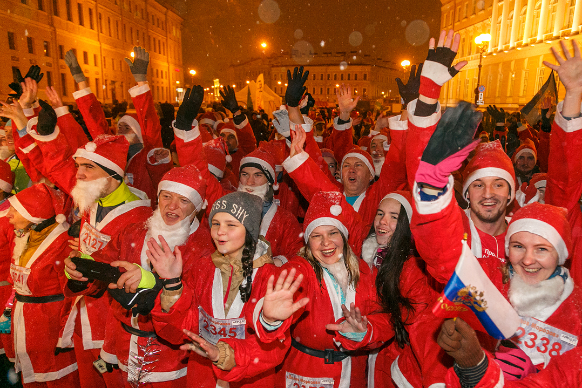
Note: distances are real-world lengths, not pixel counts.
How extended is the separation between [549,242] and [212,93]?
61679 millimetres

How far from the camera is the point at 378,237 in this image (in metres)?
3.01

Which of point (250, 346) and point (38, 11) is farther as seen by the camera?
point (38, 11)

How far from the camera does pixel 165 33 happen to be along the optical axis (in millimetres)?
59312

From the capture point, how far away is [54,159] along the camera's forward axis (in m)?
3.62

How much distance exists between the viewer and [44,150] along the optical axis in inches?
143

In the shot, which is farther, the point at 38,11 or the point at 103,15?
the point at 103,15

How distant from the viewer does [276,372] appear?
9.12 feet

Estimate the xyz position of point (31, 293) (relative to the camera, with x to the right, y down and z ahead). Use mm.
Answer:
(-2445, 939, 3434)

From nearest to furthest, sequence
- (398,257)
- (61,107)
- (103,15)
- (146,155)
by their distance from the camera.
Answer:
(398,257) < (61,107) < (146,155) < (103,15)

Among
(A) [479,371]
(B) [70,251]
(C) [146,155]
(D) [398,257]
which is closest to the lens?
(A) [479,371]

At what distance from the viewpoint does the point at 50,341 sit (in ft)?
11.3

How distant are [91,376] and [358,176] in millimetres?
3506

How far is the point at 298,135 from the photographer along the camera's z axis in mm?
3586

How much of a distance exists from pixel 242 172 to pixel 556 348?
3.33 metres

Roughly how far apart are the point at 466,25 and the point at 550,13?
1864 cm

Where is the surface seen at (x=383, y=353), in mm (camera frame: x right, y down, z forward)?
(719, 1237, 2836)

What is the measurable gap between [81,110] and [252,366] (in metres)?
4.49

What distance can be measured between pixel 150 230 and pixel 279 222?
129 centimetres

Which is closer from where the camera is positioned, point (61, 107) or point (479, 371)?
point (479, 371)

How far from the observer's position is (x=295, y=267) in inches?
102

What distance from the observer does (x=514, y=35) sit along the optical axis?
118ft

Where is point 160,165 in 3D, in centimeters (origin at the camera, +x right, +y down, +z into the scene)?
(-190, -41, 530)
